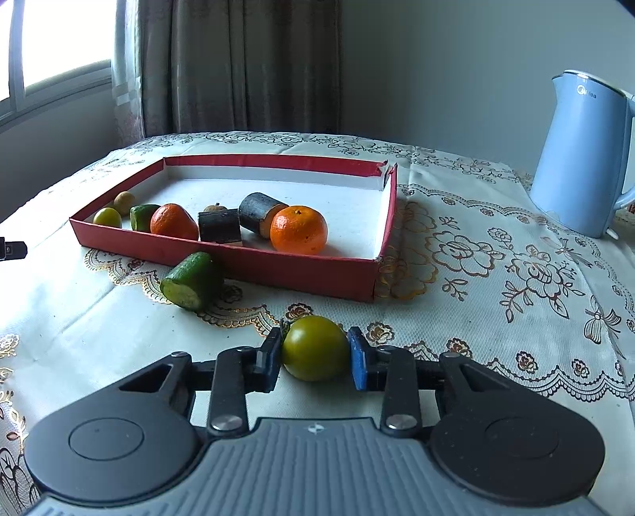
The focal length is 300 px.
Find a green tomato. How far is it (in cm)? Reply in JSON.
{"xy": [316, 353], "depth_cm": 11.6}
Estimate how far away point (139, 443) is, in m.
0.044
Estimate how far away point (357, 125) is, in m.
1.177
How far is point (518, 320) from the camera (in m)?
0.178
